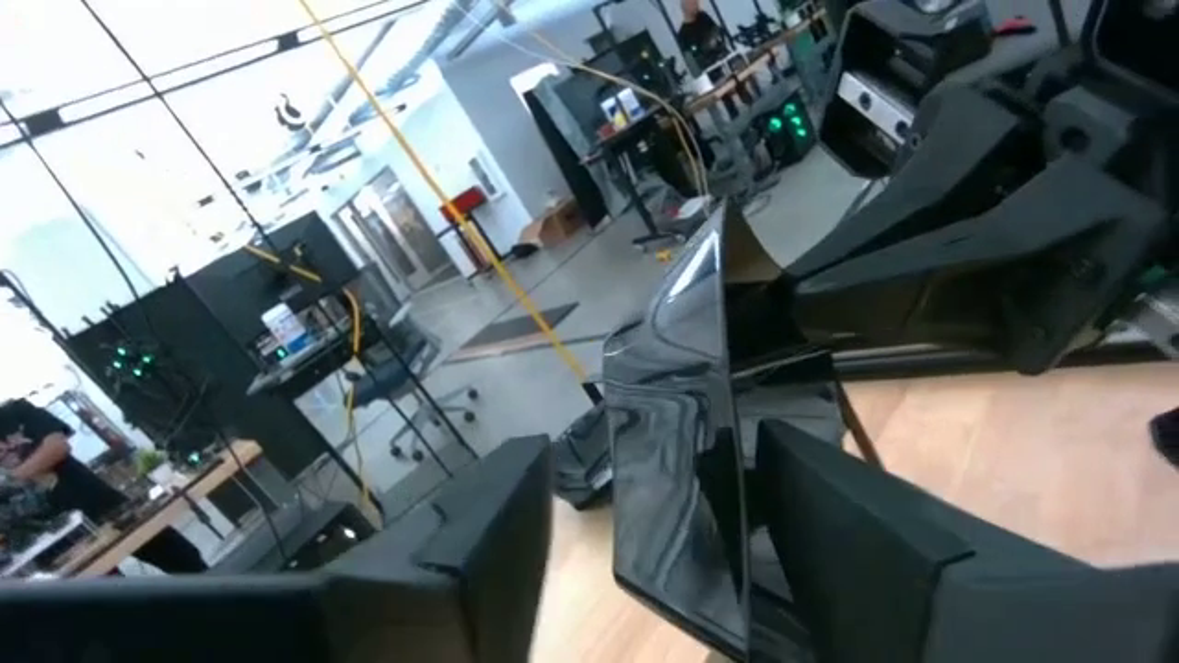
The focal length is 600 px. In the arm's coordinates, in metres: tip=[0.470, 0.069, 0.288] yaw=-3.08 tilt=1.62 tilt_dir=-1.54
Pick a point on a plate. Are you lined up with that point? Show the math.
Plate: at (678, 433)
Where the gripper would land if lowered vertically: (649, 441)
Offset right in the image ~ 0.006 m
Offset up in the image ~ -0.003 m
Image right, in the arm's axes = (cos(yaw), sin(yaw)) = (cos(-3.08), sin(-3.08)) = (-0.998, -0.062)
Image up, in the arm's axes = (-sin(yaw), cos(yaw)) = (0.062, -0.998)
Move = offset right * image right + offset up * image up = 0.006 * (-0.998, -0.062) + (-0.003) * (0.062, -0.998) = (-0.006, 0.003) m
Goal = tip + move = (0.470, 0.069) + (-0.006, 0.003) = (0.464, 0.072) m
Distance to move = sqrt((-0.006)**2 + 0.003**2) = 0.007 m
Lined up (within 0.02 m)? 0.007 < 0.02, so yes
